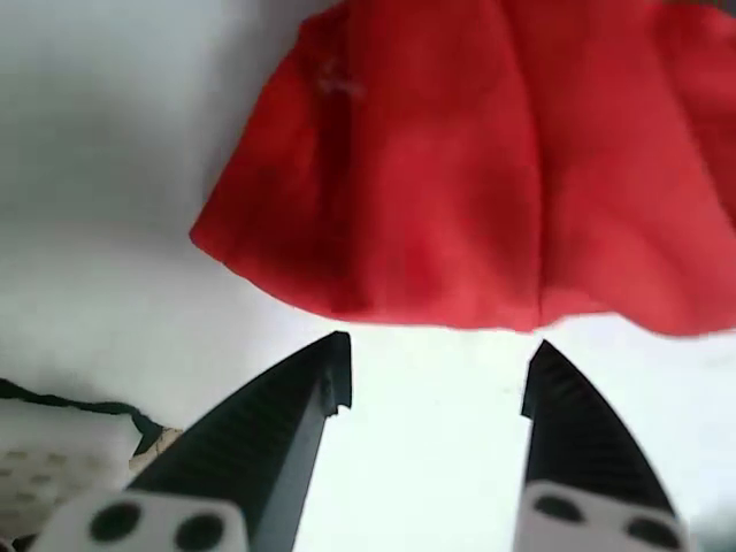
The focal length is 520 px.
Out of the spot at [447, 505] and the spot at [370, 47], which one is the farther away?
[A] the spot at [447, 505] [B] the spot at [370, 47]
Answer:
[A] the spot at [447, 505]
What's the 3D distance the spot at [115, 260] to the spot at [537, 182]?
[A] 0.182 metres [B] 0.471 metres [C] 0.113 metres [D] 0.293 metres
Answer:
[C] 0.113 metres
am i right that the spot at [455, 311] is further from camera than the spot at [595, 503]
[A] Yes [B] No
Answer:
[A] Yes
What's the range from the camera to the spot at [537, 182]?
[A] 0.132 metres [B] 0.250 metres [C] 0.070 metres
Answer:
[A] 0.132 metres
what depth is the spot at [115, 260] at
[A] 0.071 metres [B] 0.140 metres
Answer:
[B] 0.140 metres
